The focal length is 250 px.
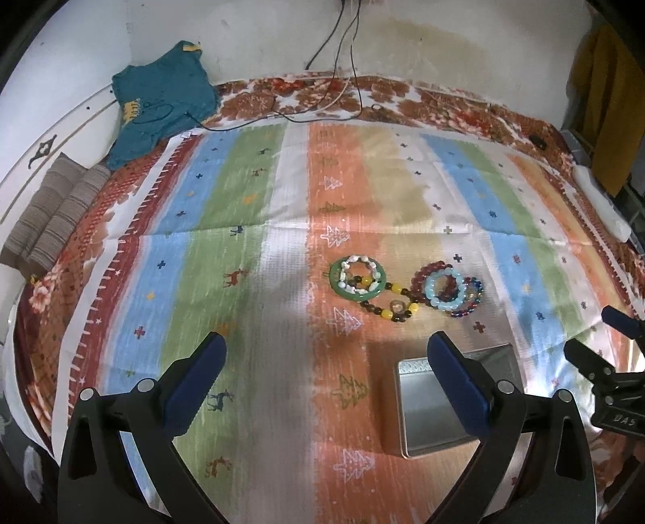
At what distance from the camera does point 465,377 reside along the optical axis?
0.242ft

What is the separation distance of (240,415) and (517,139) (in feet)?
3.867

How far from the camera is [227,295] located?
30.1 centimetres

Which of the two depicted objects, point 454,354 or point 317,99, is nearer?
point 454,354

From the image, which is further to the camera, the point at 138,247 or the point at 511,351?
the point at 138,247

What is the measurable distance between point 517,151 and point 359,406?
997 mm

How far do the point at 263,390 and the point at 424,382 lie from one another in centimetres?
17.3

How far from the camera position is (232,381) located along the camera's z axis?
0.235m

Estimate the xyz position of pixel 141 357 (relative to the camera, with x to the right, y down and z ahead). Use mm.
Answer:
(-236, 117, 235)

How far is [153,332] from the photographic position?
25.9cm

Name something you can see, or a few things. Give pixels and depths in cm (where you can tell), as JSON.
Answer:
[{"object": "green bangle", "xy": [338, 284]}, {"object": "striped cloth", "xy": [241, 201], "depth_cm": 40.4}, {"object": "light blue bead bracelet", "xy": [435, 296]}, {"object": "dark red bead bracelet", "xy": [427, 271]}, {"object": "yellow-and-brown bead bracelet", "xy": [397, 310]}, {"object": "teal sweater", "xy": [160, 100], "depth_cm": 55.6}]

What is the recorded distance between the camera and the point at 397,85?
731mm

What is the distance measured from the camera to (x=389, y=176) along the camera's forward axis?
1.528 ft

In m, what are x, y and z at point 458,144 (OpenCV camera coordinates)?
(0.397, -0.366, 0.604)

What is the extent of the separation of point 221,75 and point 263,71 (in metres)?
0.181

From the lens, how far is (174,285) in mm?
304

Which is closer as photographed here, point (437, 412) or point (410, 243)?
point (437, 412)

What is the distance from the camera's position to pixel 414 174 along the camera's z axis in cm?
47.6
